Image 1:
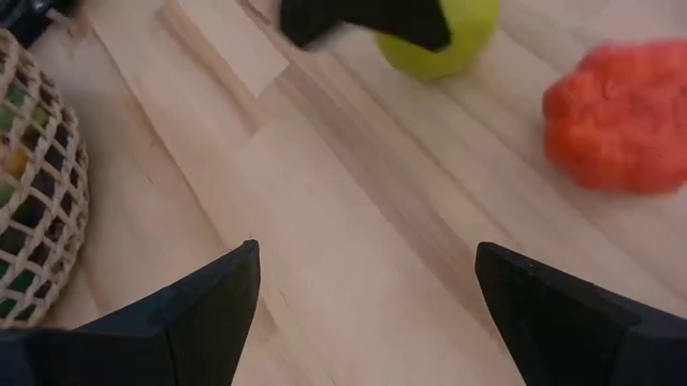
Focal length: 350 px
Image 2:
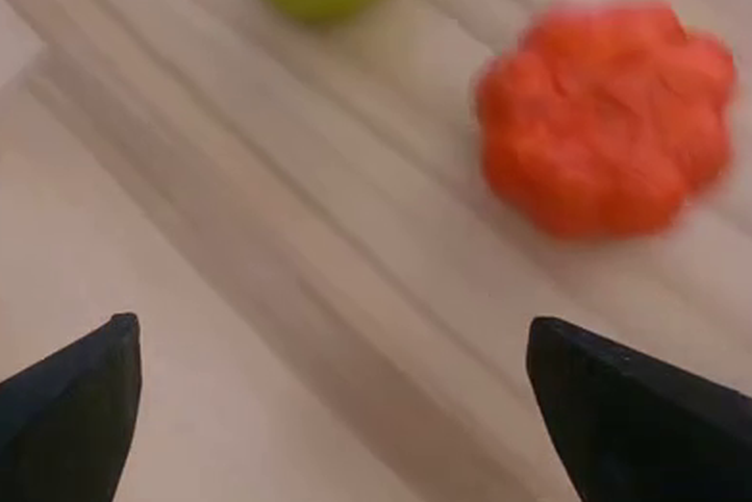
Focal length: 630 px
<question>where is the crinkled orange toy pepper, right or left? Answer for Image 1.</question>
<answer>right</answer>
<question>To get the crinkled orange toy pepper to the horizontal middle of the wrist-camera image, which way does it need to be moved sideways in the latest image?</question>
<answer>left</answer>
